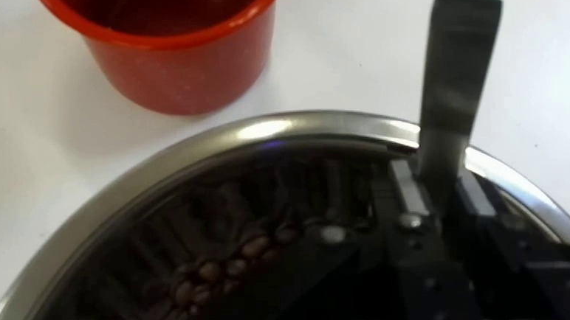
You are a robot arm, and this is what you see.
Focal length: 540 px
**how far between the spoon at x=459, y=71 and the surface at x=96, y=139
Use millimeters. Spell it out.**
one hundred seventy-six millimetres

**Depth to the red cup at x=186, y=50, please. Use millimeters. Spell it out.**
one hundred seventy-five millimetres

**I want to know how far the surface at x=538, y=43 is from the camera. Use millimeters. Spell it out.**
two hundred seventy-three millimetres

**Depth reading at the spoon at x=459, y=71 in millimeters? Spell it out.**
one hundred twenty-nine millimetres

**How far back from the lens is the surface at x=96, y=139 in millimeters? Spell it out.**
two hundred fifty millimetres

